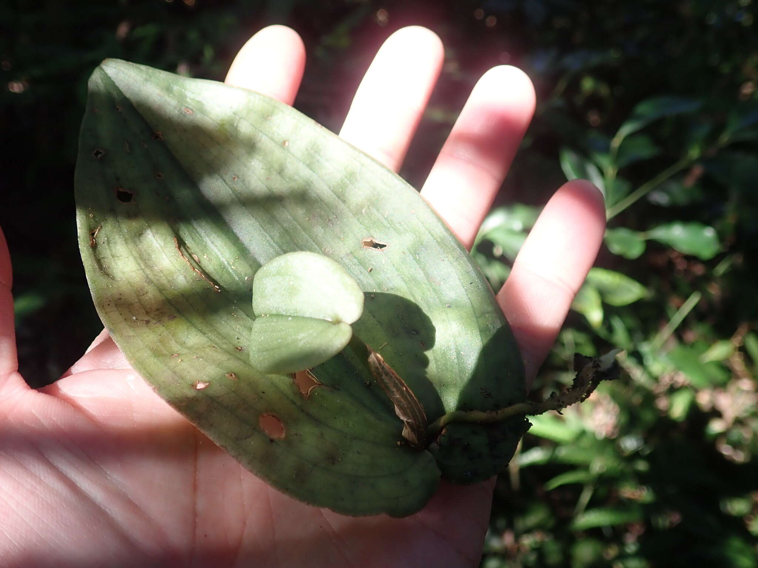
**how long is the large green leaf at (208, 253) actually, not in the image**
0.129 metres.

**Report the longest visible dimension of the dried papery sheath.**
0.024 metres.

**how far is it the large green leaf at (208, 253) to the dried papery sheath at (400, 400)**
0.058 metres.

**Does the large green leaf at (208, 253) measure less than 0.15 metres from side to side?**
Yes.

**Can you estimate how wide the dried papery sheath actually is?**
0.005 metres.

